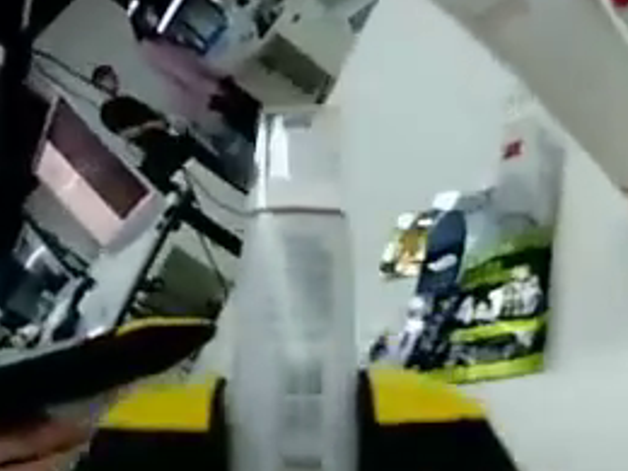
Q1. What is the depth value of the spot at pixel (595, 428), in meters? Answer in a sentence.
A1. The picture puts the spot at pixel (595, 428) at a depth of 0.186 meters.

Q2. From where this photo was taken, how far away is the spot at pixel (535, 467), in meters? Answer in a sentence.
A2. Along the camera's viewing axis, the spot at pixel (535, 467) is 0.201 meters out.

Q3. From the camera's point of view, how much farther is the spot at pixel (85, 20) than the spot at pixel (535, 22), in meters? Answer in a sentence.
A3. Seen from the camera, the spot at pixel (85, 20) lies further off than the spot at pixel (535, 22) by about 4.350 meters.

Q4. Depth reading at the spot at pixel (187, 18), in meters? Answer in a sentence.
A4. The estimated depth of the spot at pixel (187, 18) from the camera is 4.961 meters.

